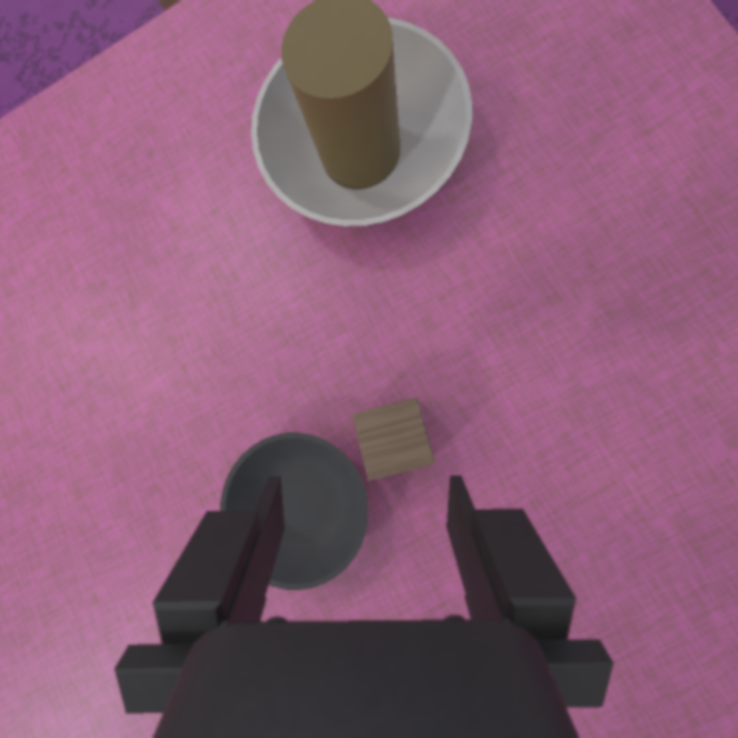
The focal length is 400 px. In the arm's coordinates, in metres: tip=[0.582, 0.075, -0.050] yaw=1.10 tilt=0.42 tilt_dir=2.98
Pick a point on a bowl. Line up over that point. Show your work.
Bowl: at (309, 505)
Spot straight below the gripper: (379, 477)
Gap right in the image ≈ -0.042 m
Gap up in the image ≈ -0.021 m
Image right, in the arm's axes = (cos(yaw), sin(yaw)) = (cos(1.10), sin(1.10)) = (0.454, 0.891)
Image up, in the arm's axes = (-sin(yaw), cos(yaw)) = (-0.891, 0.454)
Move = gap right * image right + gap up * image up = -0.042 * (0.454, 0.891) + (-0.021) * (-0.891, 0.454) = (0.000, -0.047) m
Goal = tip + move = (0.582, 0.075) + (0.000, -0.047) = (0.582, 0.028) m
Distance to move = sqrt(0.000^2 + (-0.047)^2) = 0.047 m
Lined up already (within 0.02 m)? 0.047 >= 0.02, so no
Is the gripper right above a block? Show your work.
Block: at (392, 438)
Spot straight below the gripper: (379, 477)
Gap right in the image ≈ 0.006 m
Gap up in the image ≈ 0.017 m
Image right, in the arm's axes = (cos(yaw), sin(yaw)) = (cos(1.10), sin(1.10)) = (0.454, 0.891)
Image up, in the arm's axes = (-sin(yaw), cos(yaw)) = (-0.891, 0.454)
Move = gap right * image right + gap up * image up = 0.006 * (0.454, 0.891) + 0.017 * (-0.891, 0.454) = (-0.012, 0.013) m
Goal = tip + move = (0.582, 0.075) + (-0.012, 0.013) = (0.570, 0.088) m
Distance to move = sqrt((-0.012)^2 + 0.013^2) = 0.018 m
Lined up (within 0.02 m)? 0.018 < 0.02, so yes
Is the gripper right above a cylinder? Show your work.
Cylinder: at (346, 88)
Spot straight below the gripper: (379, 477)
Gap right in the image ≈ -0.009 m
Gap up in the image ≈ 0.164 m
Image right, in the arm's axes = (cos(yaw), sin(yaw)) = (cos(1.10), sin(1.10)) = (0.454, 0.891)
Image up, in the arm's axes = (-sin(yaw), cos(yaw)) = (-0.891, 0.454)
Move = gap right * image right + gap up * image up = -0.009 * (0.454, 0.891) + 0.164 * (-0.891, 0.454) = (-0.150, 0.066) m
Goal = tip + move = (0.582, 0.075) + (-0.150, 0.066) = (0.432, 0.141) m
Distance to move = sqrt((-0.150)^2 + 0.066^2) = 0.164 m
Lined up (within 0.02 m)? 0.164 >= 0.02, so no
